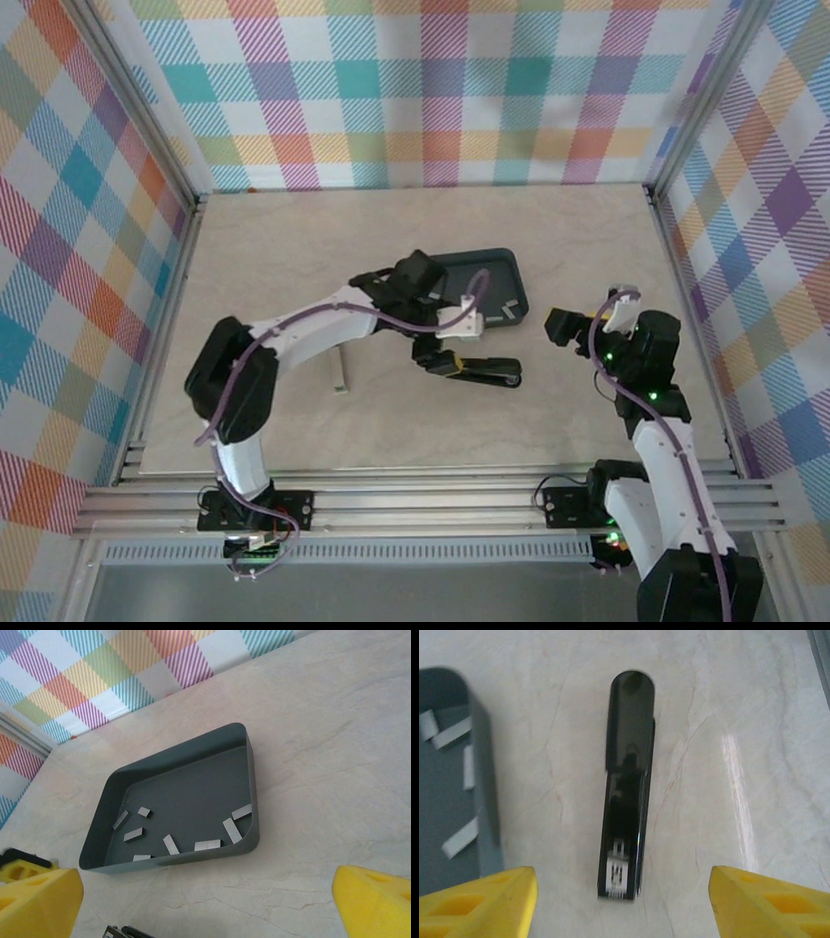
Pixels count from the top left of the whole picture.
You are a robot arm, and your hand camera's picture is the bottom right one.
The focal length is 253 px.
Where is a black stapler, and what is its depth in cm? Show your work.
Location: (627, 791)
Edges: (619, 898), (635, 670)
Size in the image = √((635 − 619)² + (898 − 670)²) = 229 px
Real size ≈ 14.4 cm
Distance from the camera = focal length × real size ÷ size in the image = 253 × 14.4 ÷ 229 = 15.9 cm
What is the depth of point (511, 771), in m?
0.211
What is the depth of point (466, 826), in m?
0.192
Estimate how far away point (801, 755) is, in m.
0.207
